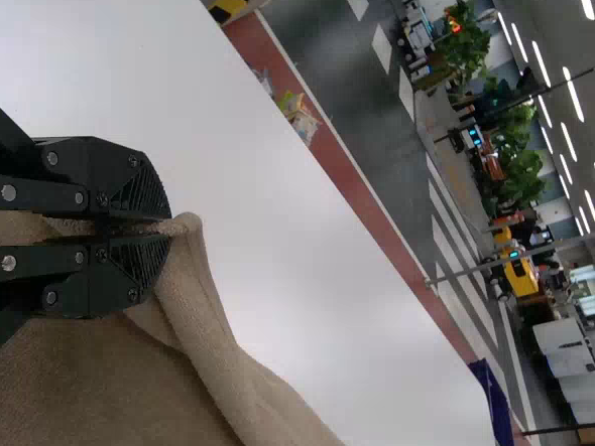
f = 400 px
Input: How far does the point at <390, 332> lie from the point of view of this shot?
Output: The depth is 668 millimeters.
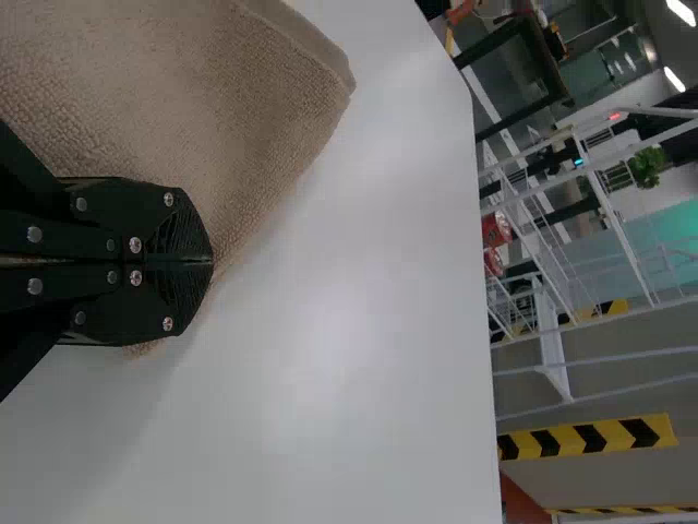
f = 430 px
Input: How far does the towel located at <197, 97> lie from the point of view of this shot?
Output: The depth is 227 millimeters.
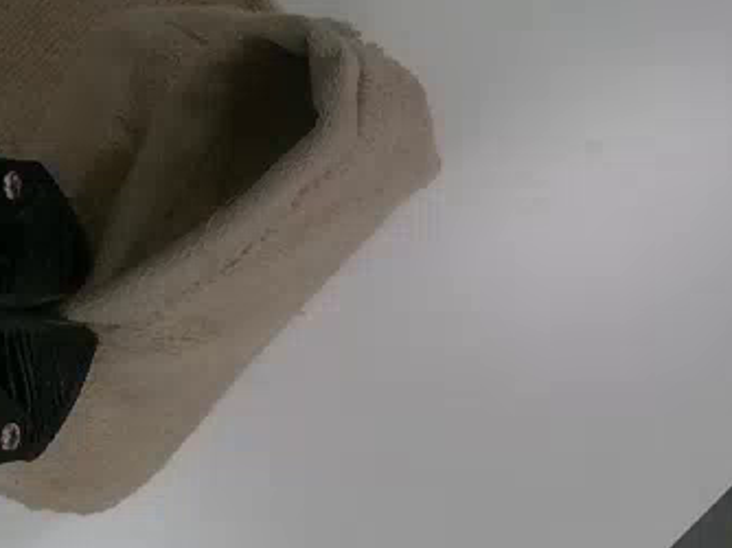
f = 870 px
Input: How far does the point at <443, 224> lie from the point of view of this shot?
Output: The depth is 420 millimeters.
